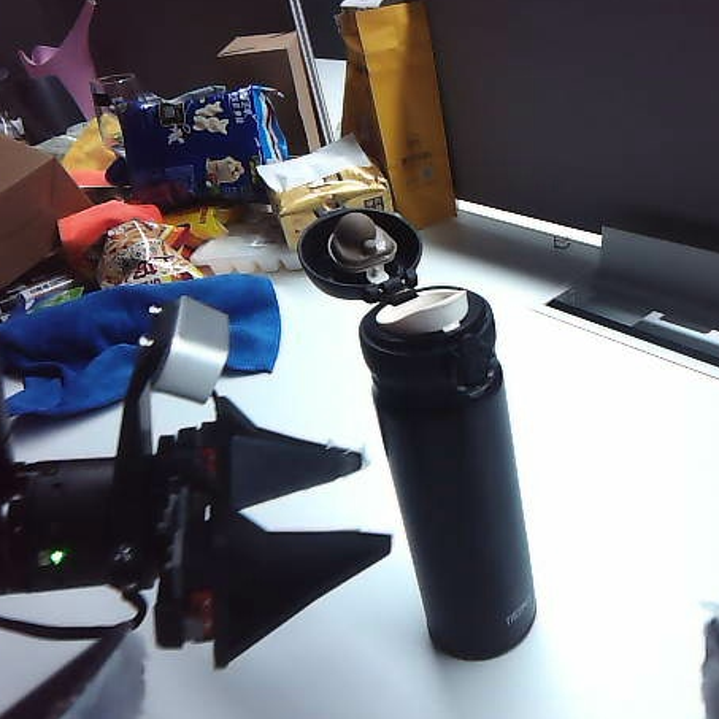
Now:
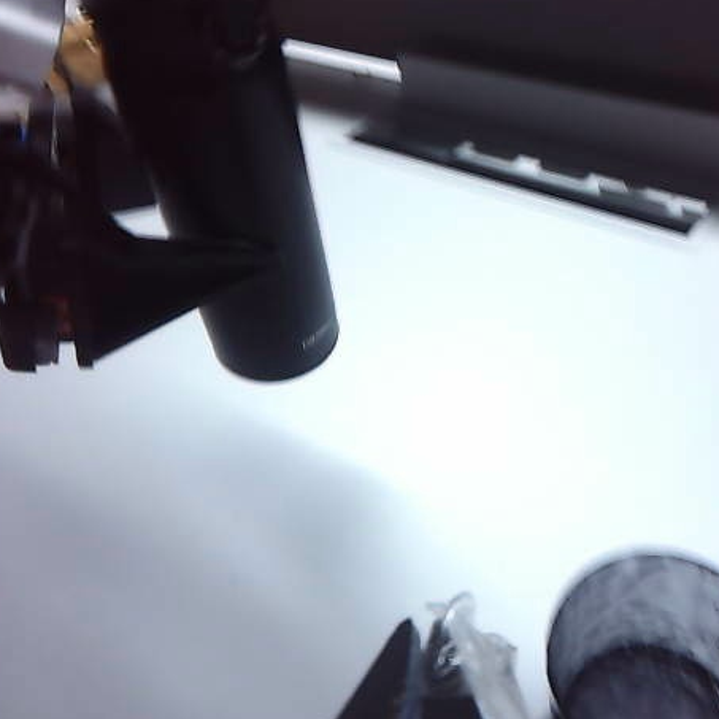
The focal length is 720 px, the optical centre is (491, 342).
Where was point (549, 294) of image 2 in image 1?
out of view
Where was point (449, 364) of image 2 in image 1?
[657, 570]
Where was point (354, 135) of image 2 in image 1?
[546, 301]
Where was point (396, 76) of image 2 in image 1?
[597, 248]
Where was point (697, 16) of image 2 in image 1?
out of view
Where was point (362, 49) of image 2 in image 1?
[563, 219]
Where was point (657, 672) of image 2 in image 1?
out of view
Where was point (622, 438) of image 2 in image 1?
out of view
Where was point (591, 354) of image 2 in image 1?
out of view
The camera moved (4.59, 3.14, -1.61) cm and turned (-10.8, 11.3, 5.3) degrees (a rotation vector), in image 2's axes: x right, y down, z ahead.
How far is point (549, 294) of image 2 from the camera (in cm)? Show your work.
Match in image 1: out of view, so can't triangulate
Estimated depth ≈ 52.2 cm
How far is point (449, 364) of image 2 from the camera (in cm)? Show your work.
Match in image 1: (657, 570)
Lens distortion: small
With the camera's turn undone = (657, 570) rotated by (10.8, -11.3, -5.3) degrees = (521, 415)
Disparity in x = 521 − 449 = 72 px
Pixels from centre = 521 − 491 = 30 px
Depth = (focal length × move right − pixels from centre × move ahead) ÷ disparity = (720 × 4.59 − 30 × (-1.61)) ÷ 72 = (3304.8 − (-48.3)) ÷ 72 = 3353.1 ÷ 72 = 46.6 cm
